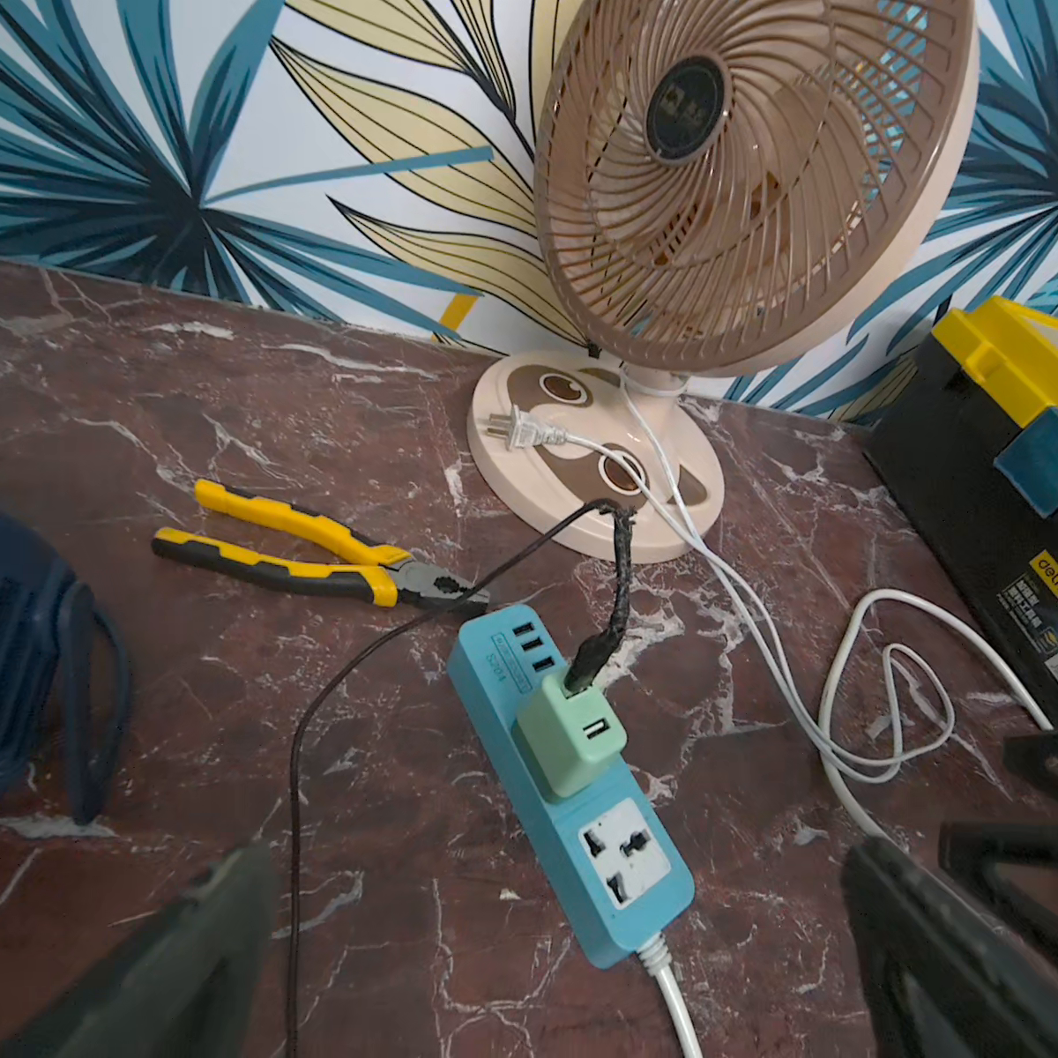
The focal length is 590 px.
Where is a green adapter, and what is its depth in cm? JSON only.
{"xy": [568, 733], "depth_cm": 24.4}
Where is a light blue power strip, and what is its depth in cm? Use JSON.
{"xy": [607, 935], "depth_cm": 24.6}
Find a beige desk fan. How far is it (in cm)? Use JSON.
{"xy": [748, 182], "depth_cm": 29.7}
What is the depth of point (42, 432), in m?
0.338
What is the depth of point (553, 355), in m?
0.535
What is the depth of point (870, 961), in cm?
8.8
